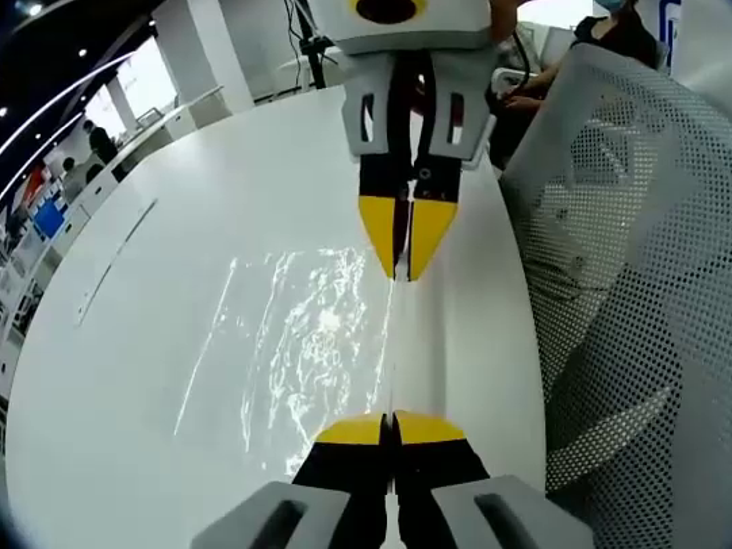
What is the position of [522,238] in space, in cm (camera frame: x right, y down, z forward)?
(13.6, -3.2, 22.1)

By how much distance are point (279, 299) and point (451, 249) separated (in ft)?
0.463

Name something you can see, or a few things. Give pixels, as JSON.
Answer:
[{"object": "clear resealable bag", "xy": [302, 340]}, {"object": "white table", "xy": [148, 400]}]

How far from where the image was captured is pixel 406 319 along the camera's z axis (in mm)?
186

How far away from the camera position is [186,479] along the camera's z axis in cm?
13.7

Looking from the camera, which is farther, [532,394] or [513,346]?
[513,346]

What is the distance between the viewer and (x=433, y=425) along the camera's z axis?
94 millimetres

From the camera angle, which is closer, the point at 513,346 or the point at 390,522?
the point at 390,522

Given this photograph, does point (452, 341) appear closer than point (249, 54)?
Yes

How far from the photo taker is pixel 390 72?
0.403ft

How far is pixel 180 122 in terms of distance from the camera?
7.700ft

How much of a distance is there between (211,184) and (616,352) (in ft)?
1.757

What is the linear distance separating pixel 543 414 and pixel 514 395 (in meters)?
0.022

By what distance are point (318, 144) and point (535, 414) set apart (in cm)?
42.3

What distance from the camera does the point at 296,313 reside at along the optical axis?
0.209m

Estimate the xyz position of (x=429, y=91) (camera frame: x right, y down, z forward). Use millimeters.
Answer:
(32, -97, 127)

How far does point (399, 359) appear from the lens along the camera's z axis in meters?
0.170

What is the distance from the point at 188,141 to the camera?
29.10 inches
